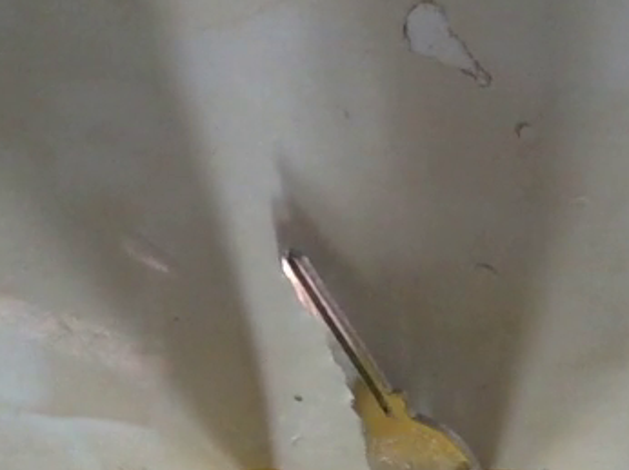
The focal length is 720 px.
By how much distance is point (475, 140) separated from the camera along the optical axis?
0.272 feet

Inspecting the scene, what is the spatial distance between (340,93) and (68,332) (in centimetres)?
4.6

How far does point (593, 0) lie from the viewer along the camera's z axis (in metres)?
0.08

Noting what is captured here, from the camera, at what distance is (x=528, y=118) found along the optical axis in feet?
0.27

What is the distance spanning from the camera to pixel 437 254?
8.6 centimetres

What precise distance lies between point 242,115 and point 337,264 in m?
0.02

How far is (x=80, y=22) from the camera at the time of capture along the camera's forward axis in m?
0.09

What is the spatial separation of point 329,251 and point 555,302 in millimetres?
28

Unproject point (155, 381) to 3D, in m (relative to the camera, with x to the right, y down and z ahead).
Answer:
(-0.020, 0.019, 0.094)

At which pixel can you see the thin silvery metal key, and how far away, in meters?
(351, 347), 0.090 meters

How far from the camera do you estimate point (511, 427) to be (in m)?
0.09

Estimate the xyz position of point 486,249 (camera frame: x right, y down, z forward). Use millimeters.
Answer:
(21, 2, 86)

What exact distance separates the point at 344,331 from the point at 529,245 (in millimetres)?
25

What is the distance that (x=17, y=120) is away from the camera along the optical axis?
0.09 m

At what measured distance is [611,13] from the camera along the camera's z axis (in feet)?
0.26
